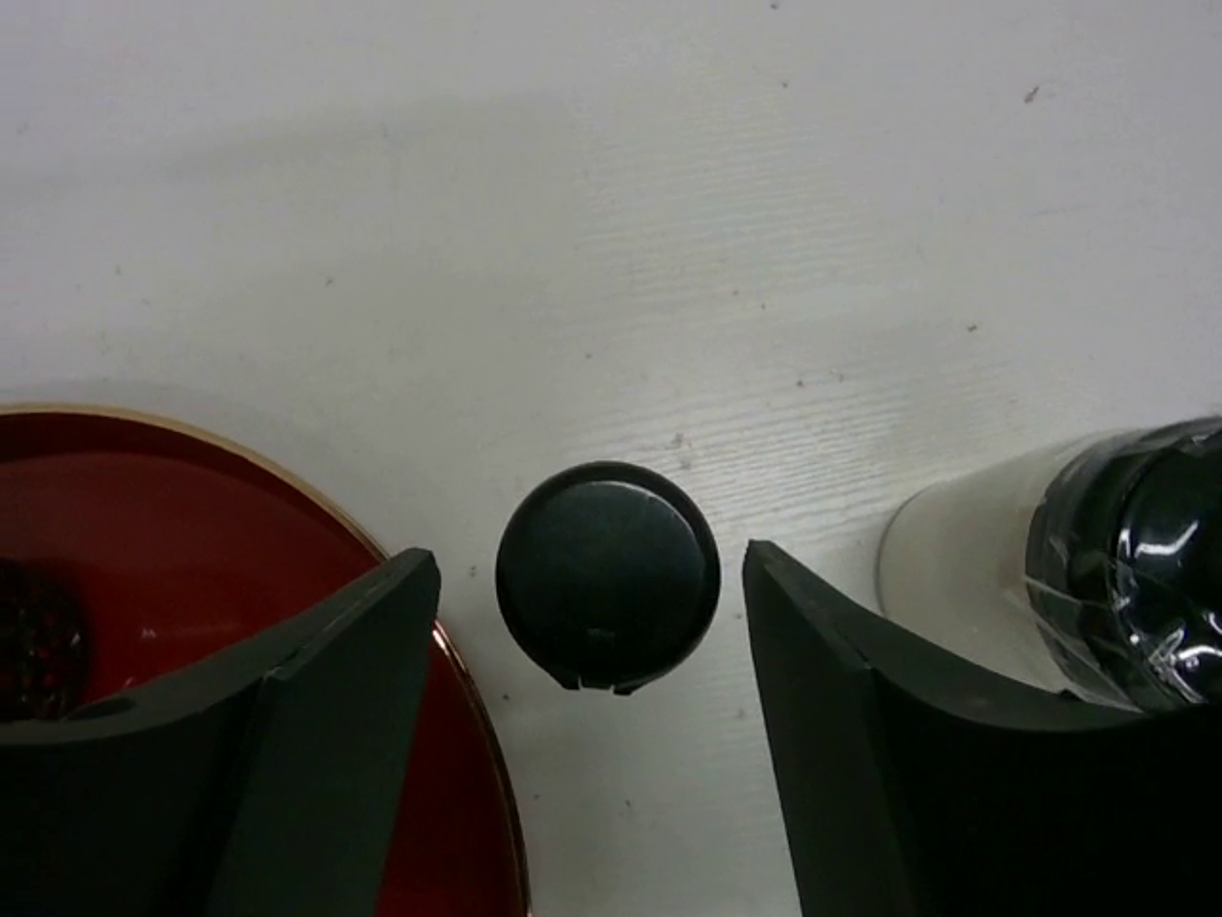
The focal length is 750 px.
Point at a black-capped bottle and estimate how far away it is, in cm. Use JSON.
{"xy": [608, 574], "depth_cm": 13.6}
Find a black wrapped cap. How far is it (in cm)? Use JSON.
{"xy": [1127, 574], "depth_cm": 12.6}
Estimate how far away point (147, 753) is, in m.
0.058
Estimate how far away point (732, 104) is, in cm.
26.5
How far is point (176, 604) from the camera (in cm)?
23.7
